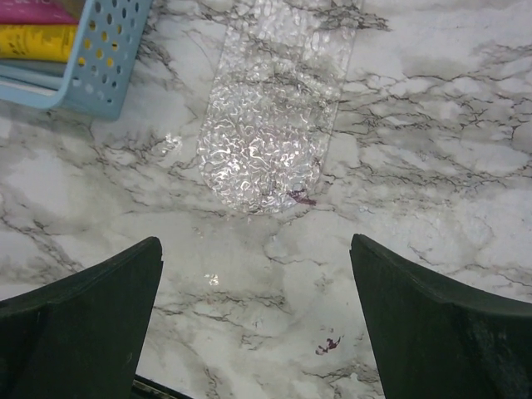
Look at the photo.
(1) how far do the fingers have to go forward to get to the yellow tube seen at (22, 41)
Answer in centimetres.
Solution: ~23.0 centimetres
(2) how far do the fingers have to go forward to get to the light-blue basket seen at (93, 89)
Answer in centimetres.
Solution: ~16.2 centimetres
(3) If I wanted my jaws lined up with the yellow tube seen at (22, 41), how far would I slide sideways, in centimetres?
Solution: 22.4 centimetres left
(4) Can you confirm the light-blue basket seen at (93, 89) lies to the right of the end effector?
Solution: no
